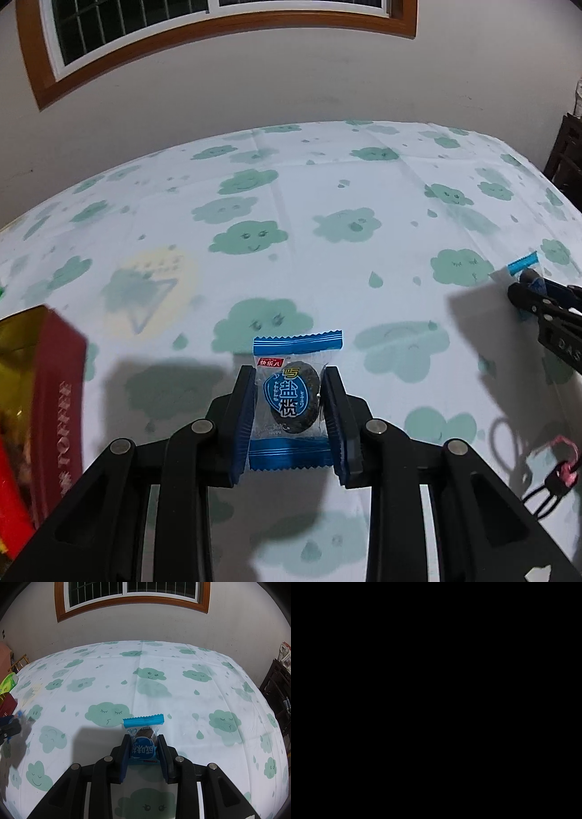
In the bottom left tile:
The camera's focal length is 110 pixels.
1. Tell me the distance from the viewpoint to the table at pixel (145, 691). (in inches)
About 7.2 in
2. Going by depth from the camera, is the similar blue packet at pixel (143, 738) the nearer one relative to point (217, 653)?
Yep
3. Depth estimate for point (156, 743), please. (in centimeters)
About 10.2 cm
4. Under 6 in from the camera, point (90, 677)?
Nope
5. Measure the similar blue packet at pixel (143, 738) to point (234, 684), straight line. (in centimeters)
About 27.8 cm
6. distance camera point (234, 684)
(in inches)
About 8.4 in
